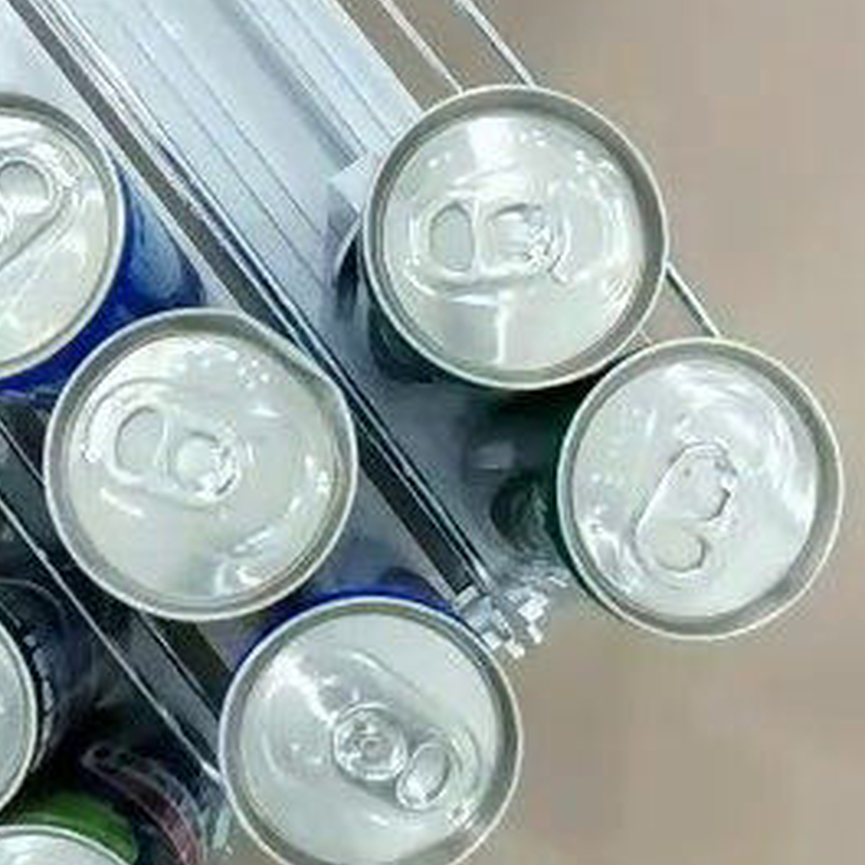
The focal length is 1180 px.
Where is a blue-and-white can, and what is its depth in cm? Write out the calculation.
Position in the image: (375, 722)
Edge pixels: (262, 849), (476, 636)
Apparent size = √((476 − 262)² + (849 − 636)²) = 302 px
Real size ≈ 5.2 cm
Distance from the camera = focal length × real size / apparent size = 1180 × 5.2 / 302 = 20.3 cm
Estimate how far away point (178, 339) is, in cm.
19.2
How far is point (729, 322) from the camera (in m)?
0.332
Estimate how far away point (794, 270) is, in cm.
33.0
